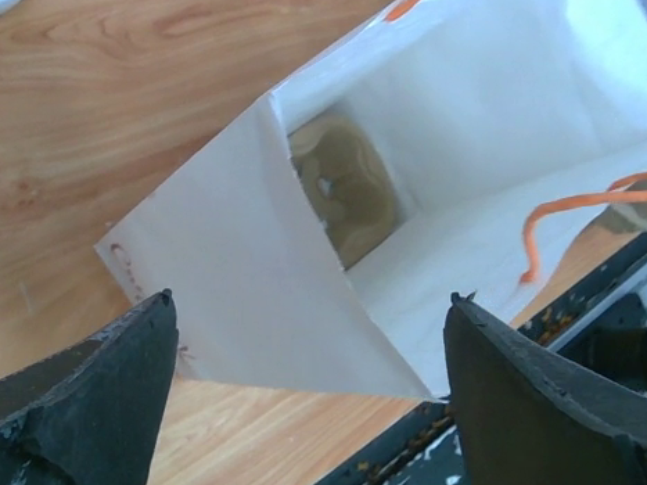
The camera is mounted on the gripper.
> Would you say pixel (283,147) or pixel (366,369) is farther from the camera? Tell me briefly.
Pixel (366,369) is more distant.
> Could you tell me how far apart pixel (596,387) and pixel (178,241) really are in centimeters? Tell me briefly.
Somewhere around 21.2cm.
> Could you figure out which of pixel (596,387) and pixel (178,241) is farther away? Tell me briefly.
Pixel (178,241), I'd say.
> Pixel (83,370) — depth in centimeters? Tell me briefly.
The depth is 9.2cm.
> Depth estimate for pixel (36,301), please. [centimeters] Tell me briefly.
About 37.7cm.
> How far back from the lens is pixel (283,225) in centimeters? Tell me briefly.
19.4cm from the camera.
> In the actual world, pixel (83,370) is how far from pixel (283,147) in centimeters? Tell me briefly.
9.8cm or so.
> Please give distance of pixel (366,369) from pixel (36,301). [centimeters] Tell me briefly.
Estimated: 25.9cm.
